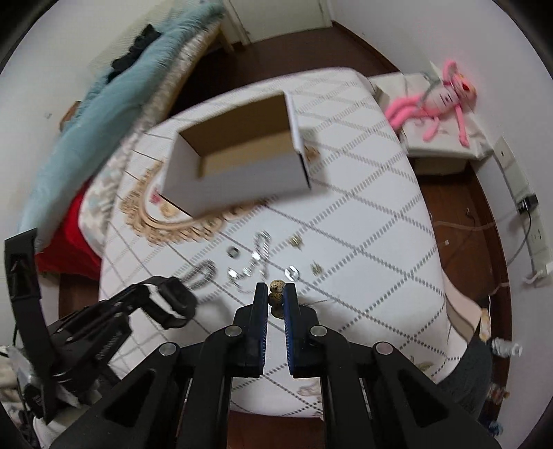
- Judging from the image, how far is point (278, 360) from point (338, 74) in centimeters? A rough figure will do.
- 48 cm
- How far does point (424, 187) lie from the point of view of this shot in centimeters? A rough figure will do.
- 61 cm
- Nearer to camera: point (182, 249), or point (278, 360)?
- point (278, 360)
- Say the depth of point (423, 364). (in centimeters) A rough figure will do.
- 15 cm
